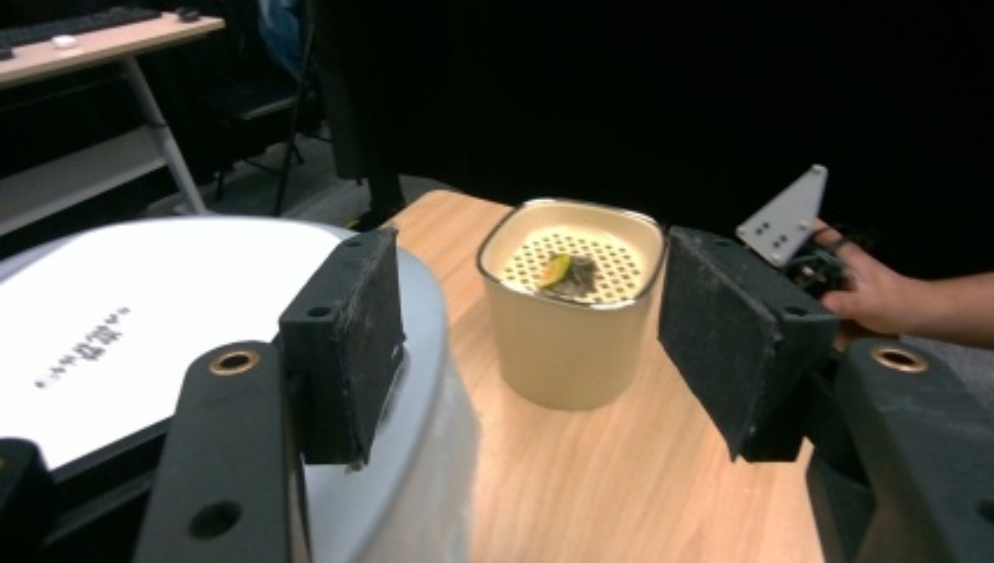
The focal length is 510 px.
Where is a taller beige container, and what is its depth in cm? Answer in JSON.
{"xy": [570, 338], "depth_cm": 38.6}
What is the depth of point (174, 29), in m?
1.475
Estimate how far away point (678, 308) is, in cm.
10.7
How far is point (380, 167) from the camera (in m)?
1.702
